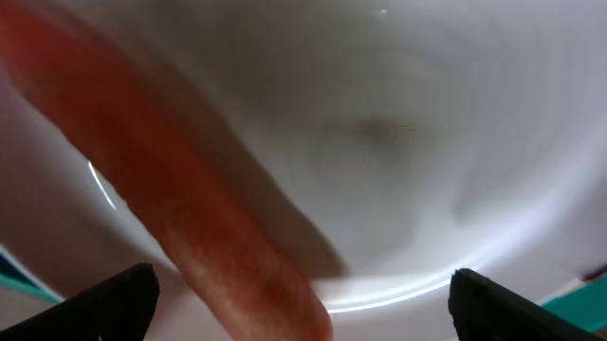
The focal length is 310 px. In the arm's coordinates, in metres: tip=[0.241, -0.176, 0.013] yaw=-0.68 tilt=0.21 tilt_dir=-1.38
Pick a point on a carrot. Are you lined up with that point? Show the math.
Carrot: pixel (79, 80)
Spot straight below the gripper: (301, 280)
Error right in the image ≈ -0.049 m
Error up in the image ≈ 0.059 m
Image right, in the arm's axes = (cos(yaw), sin(yaw)) = (cos(-0.68), sin(-0.68)) = (0.778, -0.629)
Image up, in the arm's axes = (-sin(yaw), cos(yaw)) = (0.629, 0.778)
Move = error right * image right + error up * image up = -0.049 * (0.778, -0.629) + 0.059 * (0.629, 0.778) = (-0.001, 0.077) m
New position = tip + move = (0.241, -0.176) + (-0.001, 0.077) = (0.240, -0.099) m
Length of the move = sqrt((-0.001)^2 + 0.077^2) = 0.077 m
Lined up (within 0.02 m)? 0.077 >= 0.02, so no
